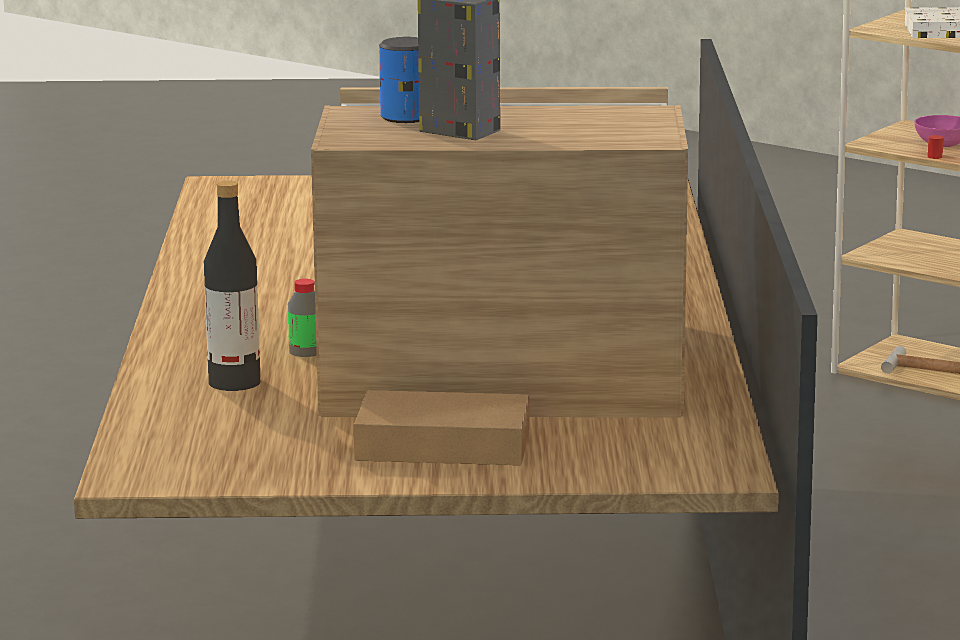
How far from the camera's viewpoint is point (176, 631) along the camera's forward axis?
471.9 centimetres

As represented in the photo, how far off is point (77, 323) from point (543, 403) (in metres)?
2.57

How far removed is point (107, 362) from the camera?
6.03m

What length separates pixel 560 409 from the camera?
3.91m

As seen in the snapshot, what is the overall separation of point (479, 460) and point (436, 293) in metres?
0.26

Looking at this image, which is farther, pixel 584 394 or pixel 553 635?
pixel 553 635

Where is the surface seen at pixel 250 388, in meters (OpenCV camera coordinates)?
(-0.333, 0.099, 4.037)

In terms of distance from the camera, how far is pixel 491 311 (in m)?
3.87

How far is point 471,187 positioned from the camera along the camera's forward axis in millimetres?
3812

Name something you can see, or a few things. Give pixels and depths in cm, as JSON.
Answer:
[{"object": "can", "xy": [399, 79], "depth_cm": 391.5}]

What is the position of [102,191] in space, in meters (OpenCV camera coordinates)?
(-0.991, -0.337, 7.312)

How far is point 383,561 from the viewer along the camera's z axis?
196.60 inches

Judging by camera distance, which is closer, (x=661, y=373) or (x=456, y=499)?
(x=456, y=499)

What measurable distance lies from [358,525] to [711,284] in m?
0.99

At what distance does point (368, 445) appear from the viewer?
12.314ft

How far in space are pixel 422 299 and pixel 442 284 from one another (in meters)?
0.04

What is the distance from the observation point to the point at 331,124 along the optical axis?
3.94 m

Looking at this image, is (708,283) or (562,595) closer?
(708,283)
